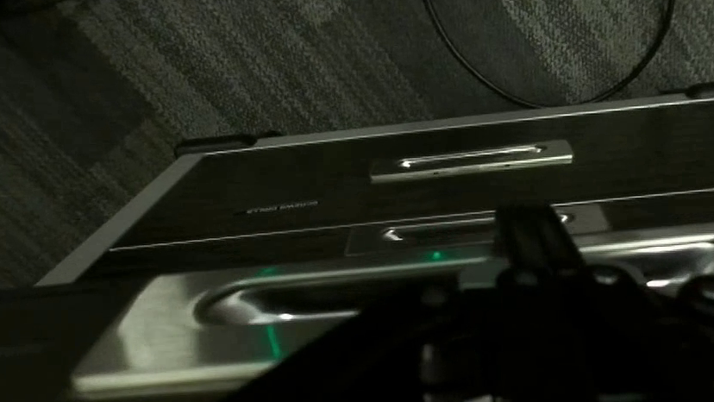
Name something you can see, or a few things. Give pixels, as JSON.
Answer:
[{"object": "metal handle plate", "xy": [141, 347]}]

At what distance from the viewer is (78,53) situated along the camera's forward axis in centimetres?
126.0

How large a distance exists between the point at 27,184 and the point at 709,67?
136.4 cm

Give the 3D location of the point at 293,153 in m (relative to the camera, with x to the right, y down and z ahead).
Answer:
(-0.076, -0.058, 0.801)

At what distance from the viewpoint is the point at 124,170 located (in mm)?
1322

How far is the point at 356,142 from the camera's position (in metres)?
0.80

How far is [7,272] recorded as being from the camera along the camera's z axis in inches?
56.56

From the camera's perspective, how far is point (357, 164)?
0.72 meters

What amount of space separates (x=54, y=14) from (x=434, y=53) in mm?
691

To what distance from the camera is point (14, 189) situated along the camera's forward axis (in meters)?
1.37

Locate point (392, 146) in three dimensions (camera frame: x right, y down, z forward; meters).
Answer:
(0.044, -0.065, 0.764)

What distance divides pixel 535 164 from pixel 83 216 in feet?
3.39

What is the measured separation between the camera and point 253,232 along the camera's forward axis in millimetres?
585

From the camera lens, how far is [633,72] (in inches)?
46.51

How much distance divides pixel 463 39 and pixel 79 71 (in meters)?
0.72
